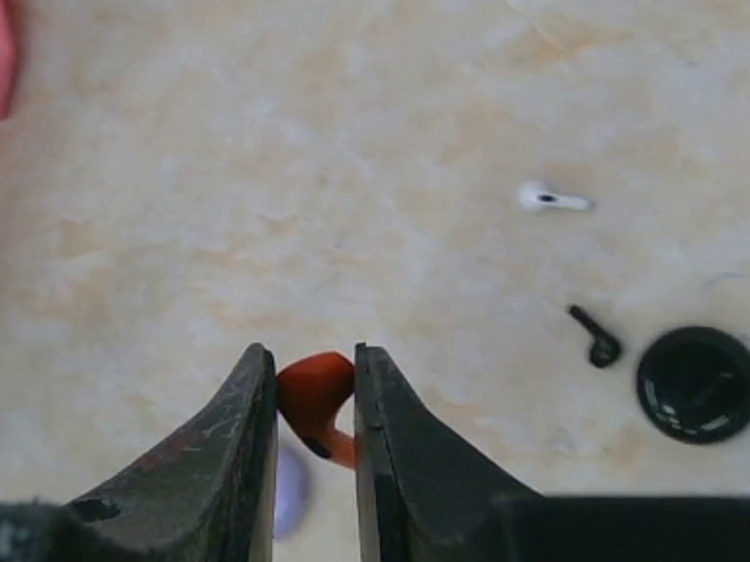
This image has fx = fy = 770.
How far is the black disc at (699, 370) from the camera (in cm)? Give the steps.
Real span ≈ 4.7 cm
Edges: (699, 327), (699, 443)
Span in pixels = 443 - 327 = 116 px
Distance from the camera = focal length · real span / span in pixels = 770 · 4.7 / 116 = 31.2 cm
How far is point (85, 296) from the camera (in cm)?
47.8
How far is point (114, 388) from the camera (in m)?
0.447
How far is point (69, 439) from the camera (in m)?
0.450
